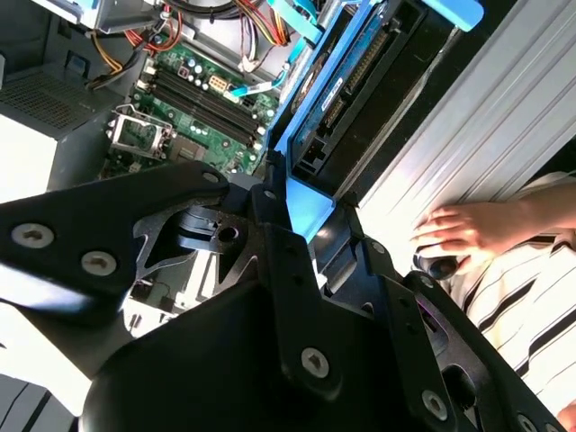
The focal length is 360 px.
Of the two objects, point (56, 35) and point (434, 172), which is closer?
point (56, 35)

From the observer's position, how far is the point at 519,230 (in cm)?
49.2

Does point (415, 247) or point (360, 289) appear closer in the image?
point (360, 289)

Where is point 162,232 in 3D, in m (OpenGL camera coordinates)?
(-0.036, -0.005, -0.102)

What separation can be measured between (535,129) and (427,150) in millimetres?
136

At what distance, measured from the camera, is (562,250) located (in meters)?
0.57

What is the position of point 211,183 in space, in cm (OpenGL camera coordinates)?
(-2.2, 0.9, -10.5)

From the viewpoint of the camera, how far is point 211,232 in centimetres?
10.7

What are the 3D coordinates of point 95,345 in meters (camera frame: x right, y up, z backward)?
(-0.034, -0.023, -0.062)

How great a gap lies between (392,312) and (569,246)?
0.64 metres

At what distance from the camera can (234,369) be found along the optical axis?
6.3cm

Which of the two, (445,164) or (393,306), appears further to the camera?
(445,164)

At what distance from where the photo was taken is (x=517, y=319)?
623 millimetres

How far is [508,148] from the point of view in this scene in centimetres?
47.0

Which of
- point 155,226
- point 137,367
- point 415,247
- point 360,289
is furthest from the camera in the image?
point 415,247

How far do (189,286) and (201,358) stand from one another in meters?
0.43

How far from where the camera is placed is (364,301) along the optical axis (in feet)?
0.34

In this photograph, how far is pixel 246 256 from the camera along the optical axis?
0.324ft

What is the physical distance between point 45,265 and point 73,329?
0.041 ft

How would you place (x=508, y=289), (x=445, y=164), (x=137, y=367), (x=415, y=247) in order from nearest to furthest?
(x=137, y=367), (x=445, y=164), (x=415, y=247), (x=508, y=289)

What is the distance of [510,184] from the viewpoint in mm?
497

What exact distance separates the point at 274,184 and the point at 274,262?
0.05m

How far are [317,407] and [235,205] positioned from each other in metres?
0.07
